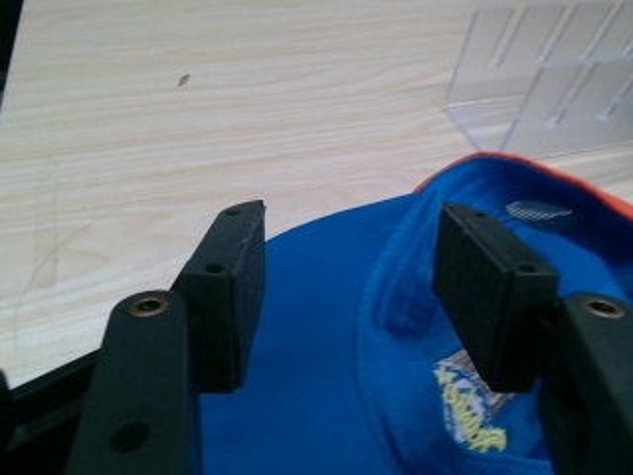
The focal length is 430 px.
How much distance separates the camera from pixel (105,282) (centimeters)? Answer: 19.7 cm.
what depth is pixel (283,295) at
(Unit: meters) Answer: 0.162 m.
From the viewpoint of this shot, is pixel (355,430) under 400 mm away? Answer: Yes.
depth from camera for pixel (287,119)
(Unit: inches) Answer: 11.0 in.
